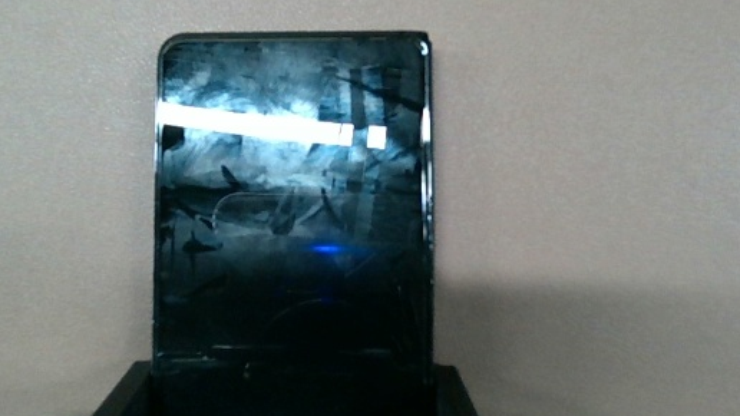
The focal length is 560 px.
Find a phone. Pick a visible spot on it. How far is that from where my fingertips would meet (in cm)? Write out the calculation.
Where the fingertips would meet: at (299, 386), depth ≈ 16.4 cm
Phone: at (296, 240), depth ≈ 13.6 cm
Forward = object depth − fingertip depth = 13.6 − 16.4 = -2.8 cm
Right of the fingertips ≈ 0.1 cm
Down from the fingertips ≈ -4.6 cm
Distance = √(forward² + right² + down²) = √((-2.8)² + 0.1² + (-4.6)²) = 5.4 cm
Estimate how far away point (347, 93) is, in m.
0.137
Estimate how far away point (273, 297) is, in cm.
13.5
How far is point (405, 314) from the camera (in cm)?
13.4
